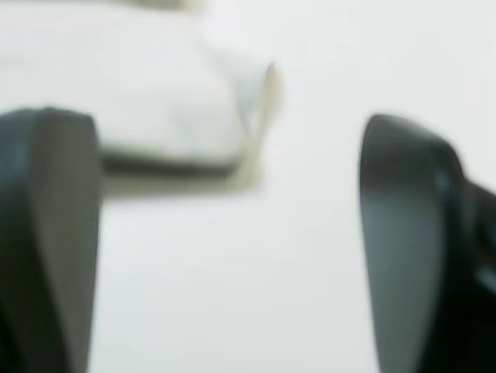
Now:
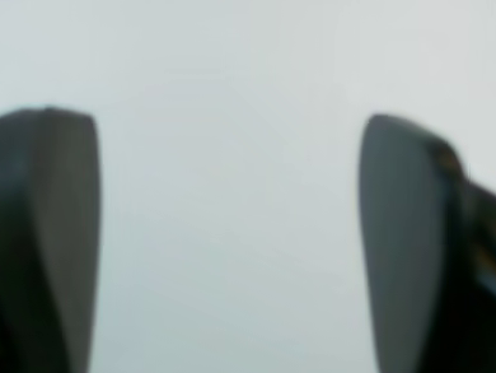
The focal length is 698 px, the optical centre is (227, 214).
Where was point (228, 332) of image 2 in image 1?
hidden
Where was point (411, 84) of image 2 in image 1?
out of view
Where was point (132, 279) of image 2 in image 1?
hidden
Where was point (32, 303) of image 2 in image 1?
on the gripper
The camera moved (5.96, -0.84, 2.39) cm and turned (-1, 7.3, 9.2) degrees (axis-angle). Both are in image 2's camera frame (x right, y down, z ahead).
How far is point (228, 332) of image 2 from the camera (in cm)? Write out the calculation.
Same point in image 1: hidden, so can't triangulate
Depth by eye ≈ 21.1 cm
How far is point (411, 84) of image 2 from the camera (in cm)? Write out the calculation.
Same point in image 1: out of view, so can't triangulate
Depth by eye ≈ 24.1 cm
